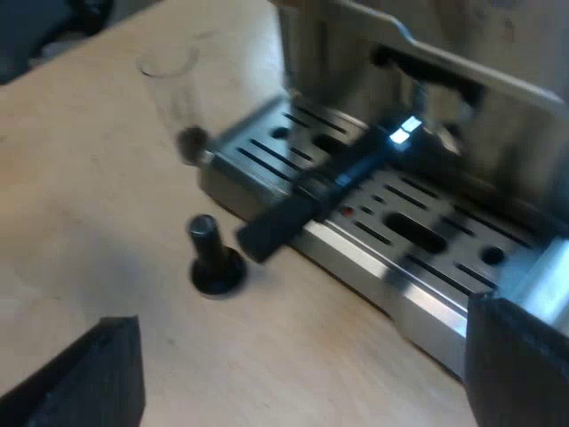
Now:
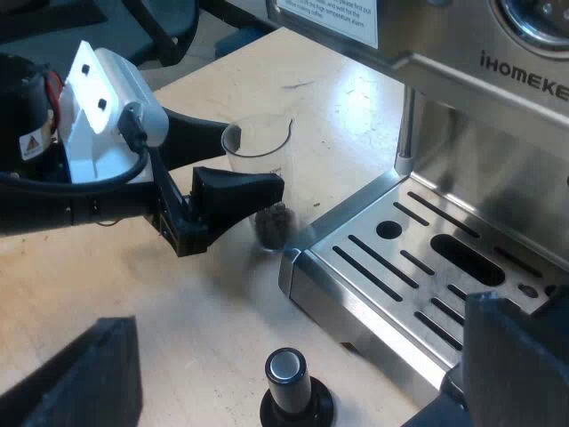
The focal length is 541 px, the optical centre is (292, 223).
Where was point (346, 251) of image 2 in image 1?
[248, 150]
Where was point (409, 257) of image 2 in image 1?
[295, 151]
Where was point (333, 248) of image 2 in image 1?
[238, 149]
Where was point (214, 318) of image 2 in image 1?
[147, 217]
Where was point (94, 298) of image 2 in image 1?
[43, 212]
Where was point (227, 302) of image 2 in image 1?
[157, 205]
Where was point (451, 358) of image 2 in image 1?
hidden
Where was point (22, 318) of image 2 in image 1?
out of view
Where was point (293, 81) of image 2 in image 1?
[204, 31]
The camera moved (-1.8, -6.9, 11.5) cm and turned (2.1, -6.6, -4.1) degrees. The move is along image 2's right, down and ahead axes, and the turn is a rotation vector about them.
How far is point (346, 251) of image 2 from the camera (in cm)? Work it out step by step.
Match in image 1: (248, 150)
Lens distortion: small
With the camera's turn undone = (248, 150) rotated by (-2.1, 6.6, 4.1) degrees = (315, 170)
Parallax in y = 170 - 251 = -81 px
Pixels from centre = 170 - 223 = -53 px
Depth = (focal length * move down - pixels from centre * move ahead) / parallax = (541 * (-6.9) - (-53) * 11.5) / (-81) = (-3732.9 - (-609.5)) / (-81) = -3123.4 / (-81) = 38.6 cm
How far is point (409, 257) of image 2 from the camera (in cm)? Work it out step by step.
Match in image 1: (295, 151)
Lens distortion: small
With the camera's turn undone = (295, 151) rotated by (-2.1, 6.6, 4.1) degrees = (362, 173)
Parallax in y = 173 - 257 = -84 px
Pixels from centre = 173 - 223 = -50 px
Depth = (focal length * move down - pixels from centre * move ahead) / parallax = (541 * (-6.9) - (-50) * 11.5) / (-84) = (-3732.9 - (-575)) / (-84) = -3157.9 / (-84) = 37.6 cm
